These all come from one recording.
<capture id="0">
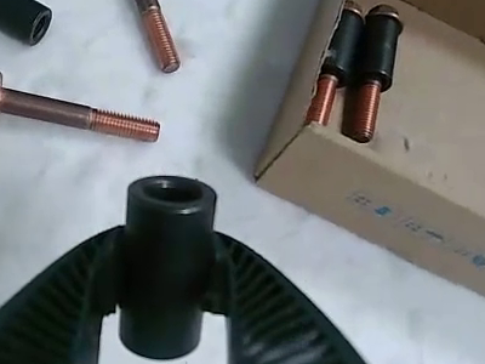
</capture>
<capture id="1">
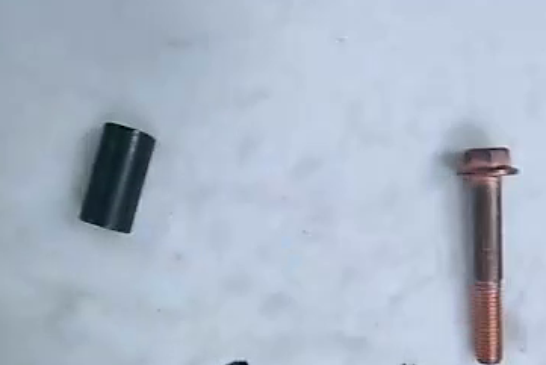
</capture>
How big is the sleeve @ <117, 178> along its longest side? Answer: 32 mm
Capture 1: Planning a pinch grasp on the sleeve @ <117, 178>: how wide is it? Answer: 16 mm
